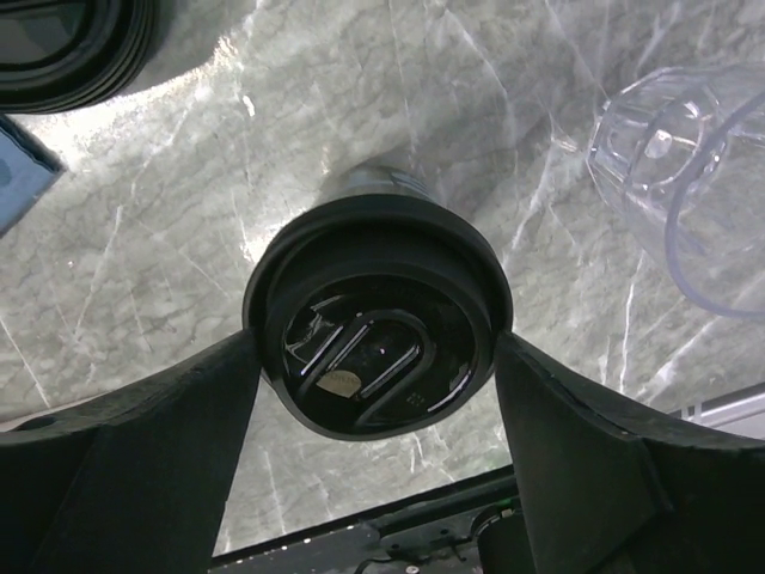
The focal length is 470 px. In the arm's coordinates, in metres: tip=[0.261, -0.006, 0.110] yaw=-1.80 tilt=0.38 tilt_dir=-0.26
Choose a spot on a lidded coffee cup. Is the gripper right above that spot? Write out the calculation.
Lidded coffee cup: pixel (377, 317)
Going straight down, the gripper lands at: (374, 342)
Error right in the image ~ 0.001 m
Error up in the image ~ 0.014 m
Image right, in the arm's axes = (cos(yaw), sin(yaw)) = (cos(-1.80), sin(-1.80)) = (-0.227, -0.974)
Image up, in the arm's axes = (-sin(yaw), cos(yaw)) = (0.974, -0.227)
Move = error right * image right + error up * image up = 0.001 * (-0.227, -0.974) + 0.014 * (0.974, -0.227) = (0.013, -0.004) m
New position = tip + move = (0.261, -0.006) + (0.013, -0.004) = (0.274, -0.010) m
Length of the move = sqrt(0.013**2 + (-0.004)**2) = 0.014 m
Lined up (within 0.02 m)? 0.014 < 0.02, so yes
